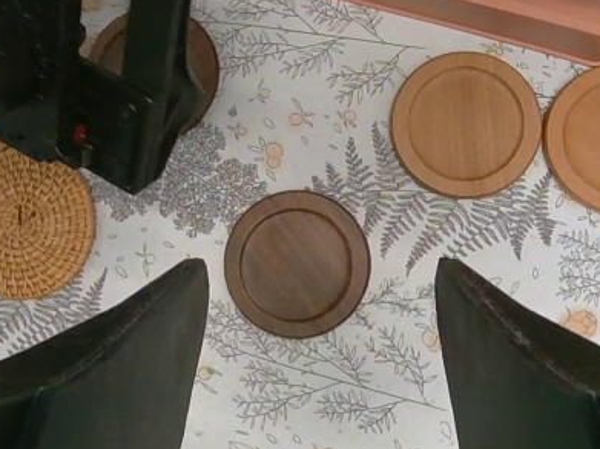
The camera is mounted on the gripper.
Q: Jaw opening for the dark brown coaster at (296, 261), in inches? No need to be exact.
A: approximately 4 inches
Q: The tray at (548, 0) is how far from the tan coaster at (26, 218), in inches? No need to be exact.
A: approximately 14 inches
